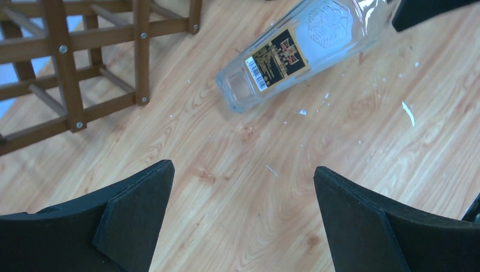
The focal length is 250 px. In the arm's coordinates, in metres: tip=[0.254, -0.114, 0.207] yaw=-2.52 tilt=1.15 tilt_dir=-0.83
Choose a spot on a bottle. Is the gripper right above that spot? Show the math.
Bottle: at (327, 29)
Spot straight below the gripper: (281, 189)
Gap right in the image ≈ 0.061 m
Gap up in the image ≈ 0.131 m
Image right, in the arm's axes = (cos(yaw), sin(yaw)) = (cos(-2.52), sin(-2.52)) = (-0.813, -0.582)
Image up, in the arm's axes = (-sin(yaw), cos(yaw)) = (0.582, -0.813)
Move = gap right · image right + gap up · image up = 0.061 · (-0.813, -0.582) + 0.131 · (0.582, -0.813) = (0.027, -0.142) m
Target = tip + move = (0.254, -0.114) + (0.027, -0.142) = (0.281, -0.256) m
Length of the move = √(0.027² + (-0.142)²) = 0.145 m
Lined up (within 0.02 m)? 0.145 ≥ 0.02, so no
